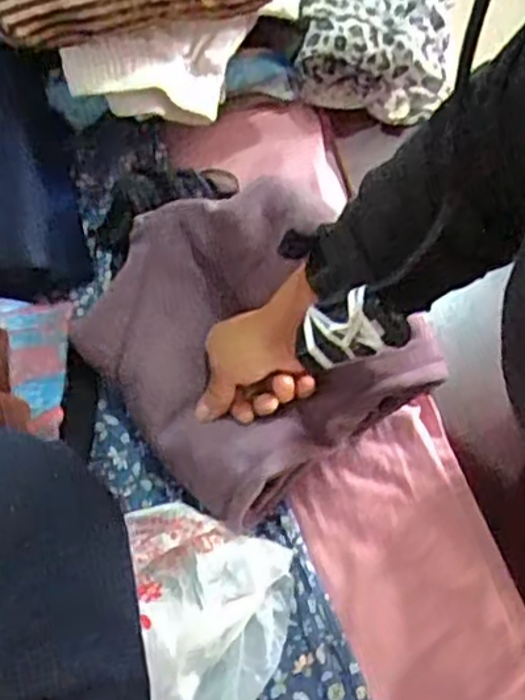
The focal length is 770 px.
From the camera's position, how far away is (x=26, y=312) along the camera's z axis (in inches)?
25.02

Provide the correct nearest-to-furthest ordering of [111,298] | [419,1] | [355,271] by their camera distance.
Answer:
[355,271], [111,298], [419,1]

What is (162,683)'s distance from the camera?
545mm

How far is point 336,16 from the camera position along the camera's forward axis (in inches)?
27.37

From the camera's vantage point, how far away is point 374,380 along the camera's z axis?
55.6cm

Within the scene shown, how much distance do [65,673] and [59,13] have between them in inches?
17.88

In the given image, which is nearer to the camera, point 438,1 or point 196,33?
point 196,33

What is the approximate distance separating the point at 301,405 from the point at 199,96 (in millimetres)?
285

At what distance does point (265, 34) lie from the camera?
71.6 cm

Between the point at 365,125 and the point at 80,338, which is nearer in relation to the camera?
the point at 80,338

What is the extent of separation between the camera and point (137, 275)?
0.623 metres

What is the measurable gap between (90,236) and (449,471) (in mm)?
375

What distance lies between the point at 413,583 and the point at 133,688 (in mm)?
226

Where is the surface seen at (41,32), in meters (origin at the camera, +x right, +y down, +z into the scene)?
(-0.160, -0.230, 0.593)

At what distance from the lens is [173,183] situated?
66.0 cm

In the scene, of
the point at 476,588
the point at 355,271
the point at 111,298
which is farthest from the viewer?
the point at 111,298

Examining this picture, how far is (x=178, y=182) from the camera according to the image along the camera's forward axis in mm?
657

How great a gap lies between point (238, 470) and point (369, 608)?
14.3cm

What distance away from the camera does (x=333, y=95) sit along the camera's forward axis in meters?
0.750

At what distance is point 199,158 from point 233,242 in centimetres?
17.2

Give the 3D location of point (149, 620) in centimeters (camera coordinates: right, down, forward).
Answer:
(-8.2, 19.8, 56.2)

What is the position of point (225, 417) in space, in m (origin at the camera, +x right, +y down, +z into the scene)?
(-0.028, 0.052, 0.596)

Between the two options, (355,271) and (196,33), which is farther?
(196,33)
